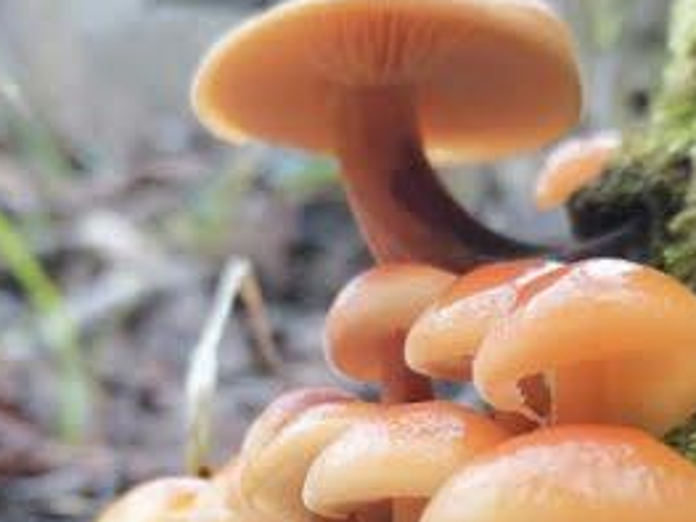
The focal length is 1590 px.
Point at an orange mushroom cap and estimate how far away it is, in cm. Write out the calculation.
Pixel: (398, 43)
Edges: (194, 75), (575, 64)
Apparent span = √((575 − 194)² + (75 − 64)²) = 381 px
Physical span ≈ 5.0 cm
Distance from the camera = focal length × physical span ÷ apparent span = 1590 × 5.0 ÷ 381 = 20.9 cm
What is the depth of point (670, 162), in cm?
20.8
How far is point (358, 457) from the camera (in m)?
0.15
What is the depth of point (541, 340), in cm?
14.7
